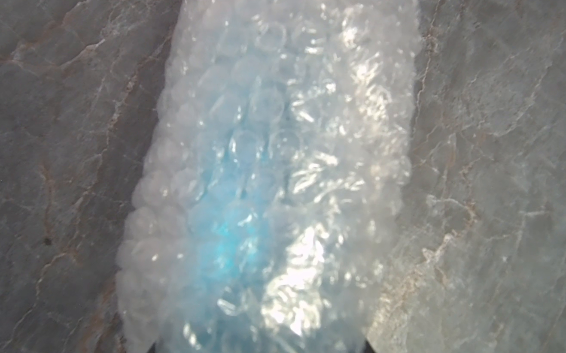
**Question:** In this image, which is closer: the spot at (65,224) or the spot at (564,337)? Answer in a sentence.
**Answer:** I'd say the spot at (65,224).

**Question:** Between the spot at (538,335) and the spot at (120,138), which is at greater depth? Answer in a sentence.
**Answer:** The spot at (538,335) lies farther out.

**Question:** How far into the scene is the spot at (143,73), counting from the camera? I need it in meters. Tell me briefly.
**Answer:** Close to 0.132 metres.

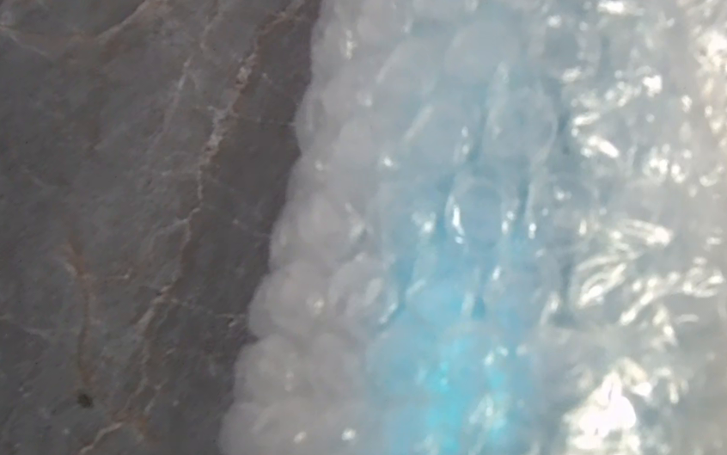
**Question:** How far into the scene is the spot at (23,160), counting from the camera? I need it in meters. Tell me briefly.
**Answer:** Close to 0.148 metres.

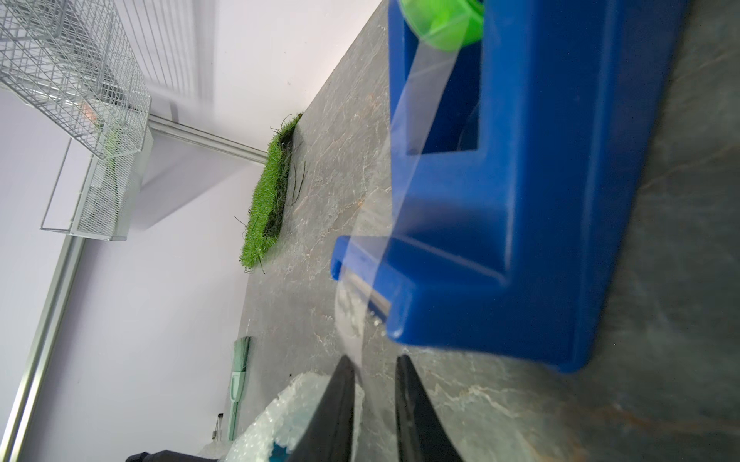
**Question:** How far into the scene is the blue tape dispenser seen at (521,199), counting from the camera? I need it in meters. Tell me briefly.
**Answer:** Close to 0.052 metres.

